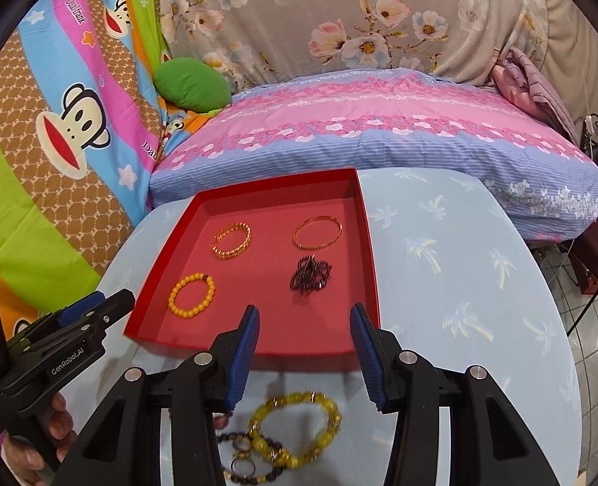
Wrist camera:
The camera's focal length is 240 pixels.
Distance of the surface at (455,73) from the lens (cm)? Answer in a sentence.
I'd estimate 74.5 cm.
Distance of the surface at (140,332) from the lens (cm)? Answer in a sentence.
I'd estimate 21.1 cm.
Distance of the surface at (150,234) from the lens (cm)? Answer in a sentence.
I'd estimate 40.0 cm.
Distance of the surface at (313,89) from the lens (cm)? Answer in a sentence.
I'd estimate 79.2 cm.
Distance of the surface at (427,335) from the lens (cm)? Answer in a sentence.
I'd estimate 18.2 cm.
Distance of the surface at (403,172) from the lens (cm)? Answer in a sentence.
I'd estimate 36.4 cm.
The surface at (269,127) is how far from the camera (cm)? Tell me briefly.
Close to 54.7 cm.
